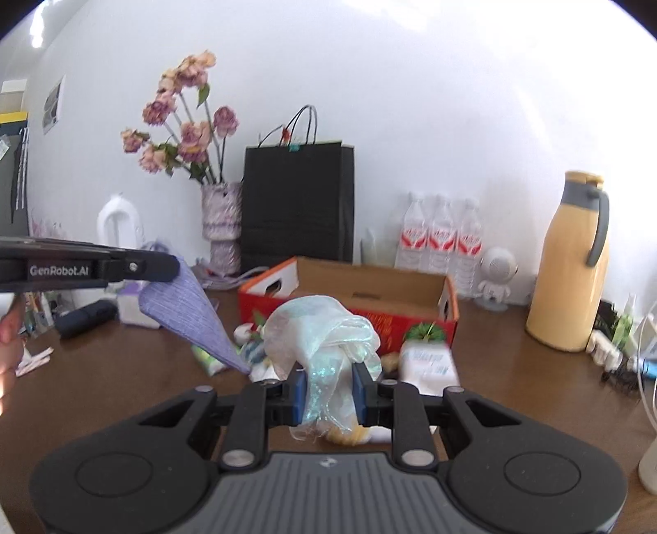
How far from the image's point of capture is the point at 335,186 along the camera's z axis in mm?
600

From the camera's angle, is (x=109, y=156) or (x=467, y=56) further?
(x=109, y=156)

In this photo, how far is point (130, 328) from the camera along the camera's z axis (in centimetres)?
47.3

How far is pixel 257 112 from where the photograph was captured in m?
0.710

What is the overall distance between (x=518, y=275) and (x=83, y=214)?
1828mm

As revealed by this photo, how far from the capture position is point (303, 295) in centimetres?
65.0

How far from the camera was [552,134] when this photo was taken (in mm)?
487

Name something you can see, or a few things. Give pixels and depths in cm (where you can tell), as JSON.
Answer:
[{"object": "black paper bag", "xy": [298, 205], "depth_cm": 64.7}, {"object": "crumpled iridescent plastic bag", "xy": [324, 328], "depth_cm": 15.2}, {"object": "white medicine bottle", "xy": [429, 363], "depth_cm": 33.7}, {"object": "pouch", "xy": [189, 311]}, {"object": "yellow jug", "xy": [568, 267], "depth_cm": 40.0}, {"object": "flower vase", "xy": [220, 226], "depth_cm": 72.8}]

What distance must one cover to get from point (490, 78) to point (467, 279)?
1.601 feet

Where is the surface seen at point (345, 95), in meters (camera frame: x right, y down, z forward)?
(0.038, -0.485, 0.627)

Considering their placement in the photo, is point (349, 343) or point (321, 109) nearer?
point (349, 343)

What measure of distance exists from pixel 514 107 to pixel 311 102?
1.624 feet

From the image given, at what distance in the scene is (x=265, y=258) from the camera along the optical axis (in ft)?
2.342

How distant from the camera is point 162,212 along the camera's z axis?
0.932m

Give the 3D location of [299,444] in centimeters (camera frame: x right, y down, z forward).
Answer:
(-3.0, 14.5, 27.2)

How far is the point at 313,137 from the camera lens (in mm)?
684

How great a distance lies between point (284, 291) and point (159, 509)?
59.5 centimetres

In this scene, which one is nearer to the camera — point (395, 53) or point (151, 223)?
point (395, 53)
